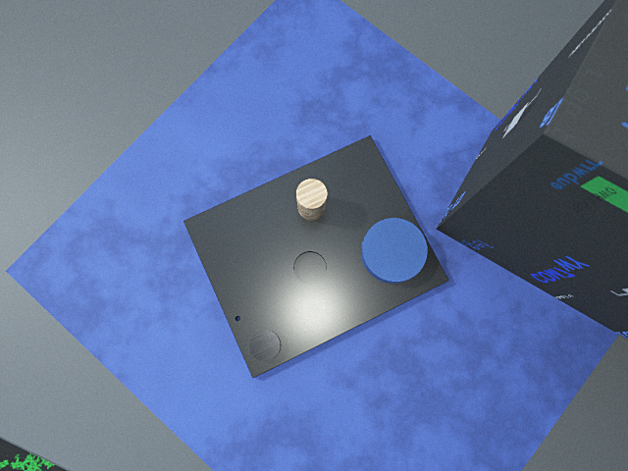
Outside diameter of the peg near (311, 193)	2.2 cm
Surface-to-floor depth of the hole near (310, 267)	0.4 cm
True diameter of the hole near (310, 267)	2.5 cm
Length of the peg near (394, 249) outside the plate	1.3 cm
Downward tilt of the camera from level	78°
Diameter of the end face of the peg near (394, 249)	4.8 cm
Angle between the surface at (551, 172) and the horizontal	90°
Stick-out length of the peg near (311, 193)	3.5 cm
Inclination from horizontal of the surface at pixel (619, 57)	0°
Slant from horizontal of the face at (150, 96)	0°
